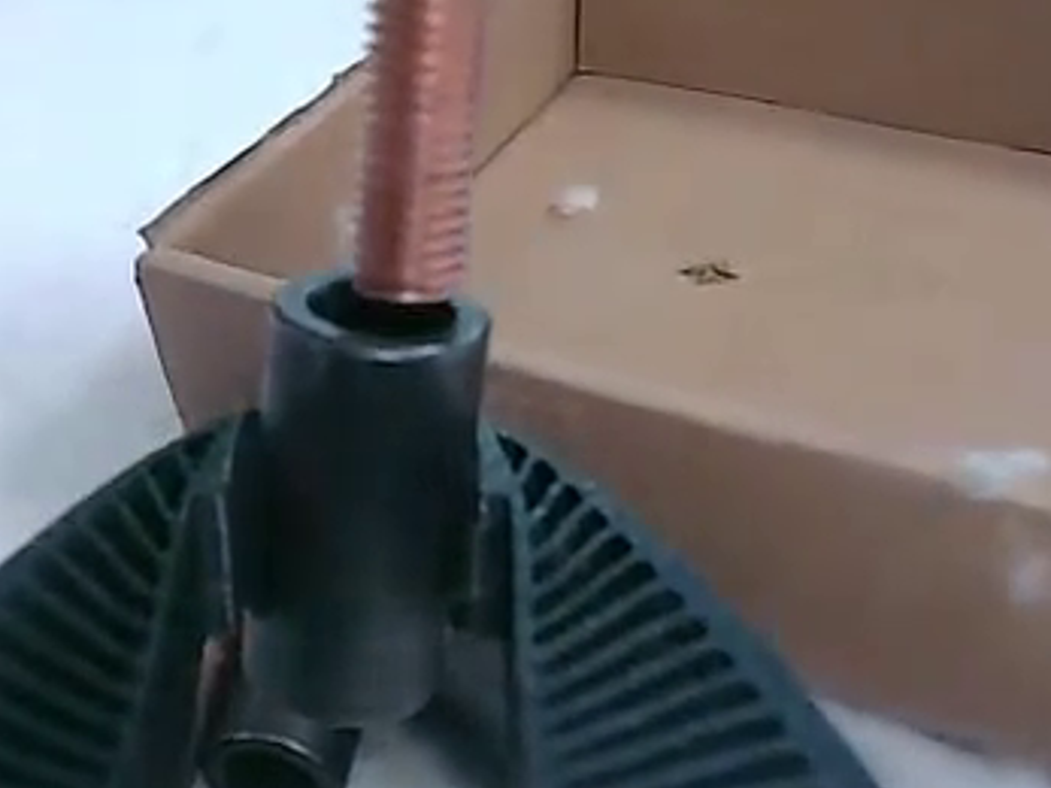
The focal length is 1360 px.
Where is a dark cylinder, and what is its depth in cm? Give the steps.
Location: (355, 516)
Edges: (319, 720), (393, 308)
Span in the image = √((393 − 319)² + (720 − 308)²) = 419 px
Actual span ≈ 4.0 cm
Distance from the camera = focal length × actual span / span in the image = 1360 × 4.0 / 419 = 13.0 cm
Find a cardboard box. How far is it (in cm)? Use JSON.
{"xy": [940, 198], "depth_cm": 27.2}
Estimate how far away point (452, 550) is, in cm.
12.6
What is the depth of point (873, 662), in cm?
17.5
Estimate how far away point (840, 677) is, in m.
0.179
